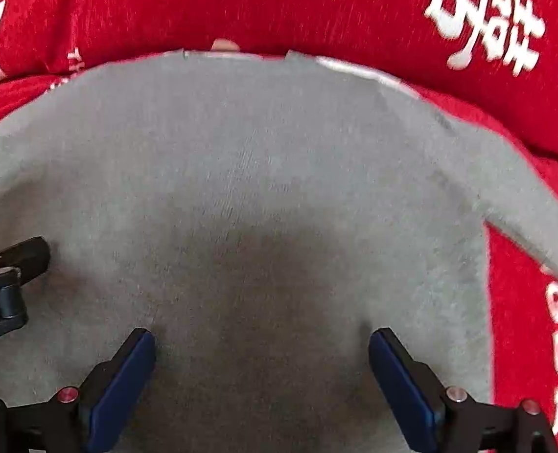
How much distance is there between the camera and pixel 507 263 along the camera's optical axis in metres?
0.160

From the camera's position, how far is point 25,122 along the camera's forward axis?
22.2 cm

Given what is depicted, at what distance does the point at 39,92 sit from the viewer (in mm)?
331

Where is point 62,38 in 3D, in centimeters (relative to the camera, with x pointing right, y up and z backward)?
(-32.9, 30.9, -31.4)

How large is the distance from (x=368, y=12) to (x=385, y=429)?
0.381 m

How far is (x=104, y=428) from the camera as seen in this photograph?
0.188 feet

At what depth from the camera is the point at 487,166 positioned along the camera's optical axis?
21.2 centimetres

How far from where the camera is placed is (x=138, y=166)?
17.6cm

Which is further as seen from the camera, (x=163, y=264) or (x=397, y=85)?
(x=397, y=85)

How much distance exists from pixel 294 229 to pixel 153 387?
100 millimetres

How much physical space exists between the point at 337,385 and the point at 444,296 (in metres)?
0.072

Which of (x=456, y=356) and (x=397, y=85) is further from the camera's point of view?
(x=397, y=85)

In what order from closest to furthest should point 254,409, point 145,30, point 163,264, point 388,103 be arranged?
point 254,409 → point 163,264 → point 388,103 → point 145,30

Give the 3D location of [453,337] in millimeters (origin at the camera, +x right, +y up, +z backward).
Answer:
(86, -52, -122)

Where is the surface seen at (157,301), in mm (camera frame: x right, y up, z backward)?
(-54, -33, -124)

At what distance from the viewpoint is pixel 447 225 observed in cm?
15.9

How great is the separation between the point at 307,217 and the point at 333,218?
0.014 m

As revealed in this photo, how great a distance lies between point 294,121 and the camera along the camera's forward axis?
218 mm

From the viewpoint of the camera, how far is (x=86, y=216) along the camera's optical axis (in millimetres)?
148

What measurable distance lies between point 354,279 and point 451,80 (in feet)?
1.153

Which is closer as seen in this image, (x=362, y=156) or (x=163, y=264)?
(x=163, y=264)

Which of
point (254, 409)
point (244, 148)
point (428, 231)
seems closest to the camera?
point (254, 409)

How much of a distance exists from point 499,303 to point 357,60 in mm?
326
